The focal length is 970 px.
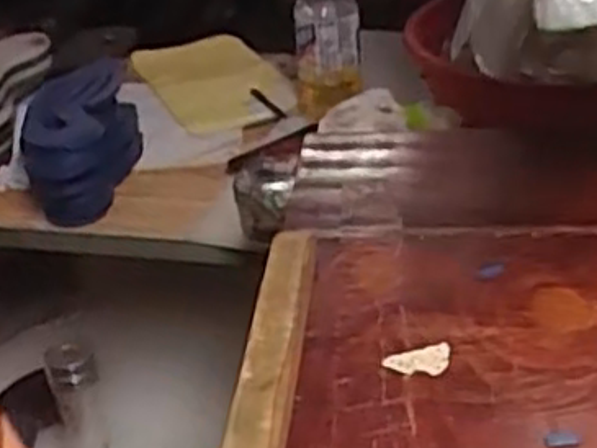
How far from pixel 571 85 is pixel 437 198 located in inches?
17.16

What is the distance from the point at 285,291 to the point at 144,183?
2.371 ft

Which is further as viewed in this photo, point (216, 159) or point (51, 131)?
point (216, 159)

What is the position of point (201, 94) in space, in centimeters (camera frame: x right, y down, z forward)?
(-15.1, -20.4, 150.9)

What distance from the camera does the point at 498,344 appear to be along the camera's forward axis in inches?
26.07

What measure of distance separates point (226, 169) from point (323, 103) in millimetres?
191

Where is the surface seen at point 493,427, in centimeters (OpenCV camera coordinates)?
(11.9, 12.4, 59.7)

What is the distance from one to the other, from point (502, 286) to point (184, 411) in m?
0.81

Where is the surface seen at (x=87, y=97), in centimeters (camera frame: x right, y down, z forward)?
(-28.4, -17.1, 129.9)

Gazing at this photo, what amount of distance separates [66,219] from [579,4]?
0.78 metres

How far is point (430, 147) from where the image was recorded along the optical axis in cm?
95.2

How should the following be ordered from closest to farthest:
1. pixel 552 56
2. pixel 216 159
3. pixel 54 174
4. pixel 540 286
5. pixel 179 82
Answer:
pixel 540 286 → pixel 552 56 → pixel 54 174 → pixel 216 159 → pixel 179 82

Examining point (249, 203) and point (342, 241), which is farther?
point (249, 203)

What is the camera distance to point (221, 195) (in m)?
1.26

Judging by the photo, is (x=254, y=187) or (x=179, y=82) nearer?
(x=254, y=187)

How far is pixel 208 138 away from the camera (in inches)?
56.73

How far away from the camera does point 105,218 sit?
49.01 inches

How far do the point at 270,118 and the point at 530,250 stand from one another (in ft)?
2.52

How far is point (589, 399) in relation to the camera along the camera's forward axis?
614mm

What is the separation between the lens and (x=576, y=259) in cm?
74.5

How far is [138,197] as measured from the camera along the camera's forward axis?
133.1cm

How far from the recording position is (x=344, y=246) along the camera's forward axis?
2.623ft

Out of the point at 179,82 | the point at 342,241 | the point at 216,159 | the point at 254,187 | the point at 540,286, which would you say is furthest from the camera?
the point at 179,82
